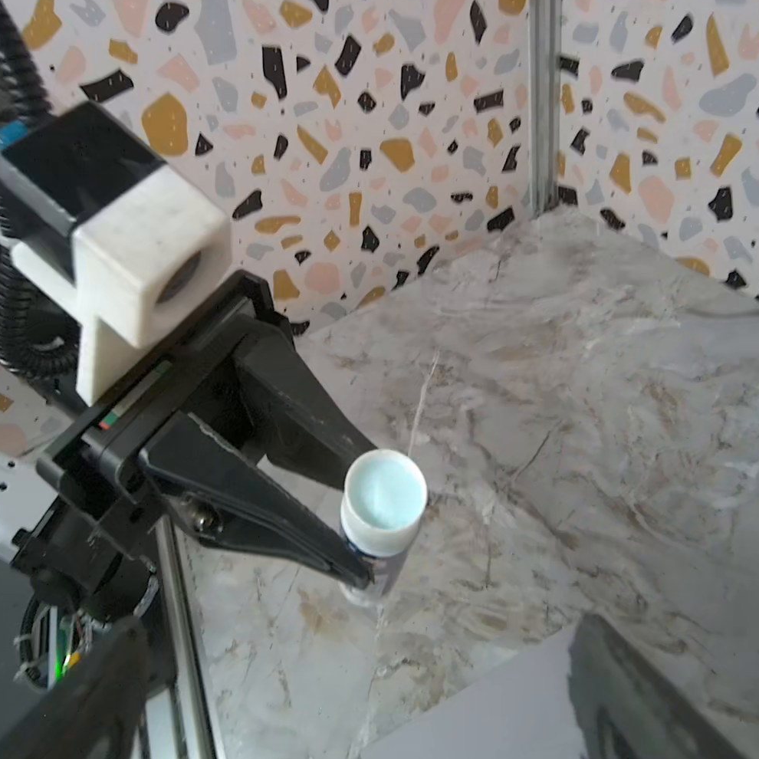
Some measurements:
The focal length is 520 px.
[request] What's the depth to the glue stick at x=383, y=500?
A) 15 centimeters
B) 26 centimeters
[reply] A) 15 centimeters
